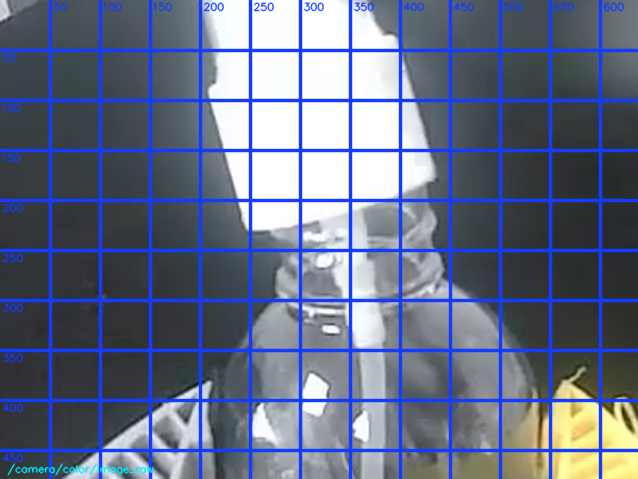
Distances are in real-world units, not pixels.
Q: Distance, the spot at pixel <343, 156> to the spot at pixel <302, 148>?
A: 5 millimetres
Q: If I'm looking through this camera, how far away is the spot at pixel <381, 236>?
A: 106 millimetres
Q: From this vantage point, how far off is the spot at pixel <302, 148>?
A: 102 millimetres
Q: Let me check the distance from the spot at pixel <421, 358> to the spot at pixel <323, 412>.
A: 14 millimetres
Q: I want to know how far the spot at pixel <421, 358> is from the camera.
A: 108 millimetres
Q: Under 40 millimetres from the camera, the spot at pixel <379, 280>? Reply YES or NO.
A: NO
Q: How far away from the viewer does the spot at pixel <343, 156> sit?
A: 102 millimetres
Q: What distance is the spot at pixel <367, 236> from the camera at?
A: 105 millimetres
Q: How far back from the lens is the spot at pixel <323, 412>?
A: 108 millimetres
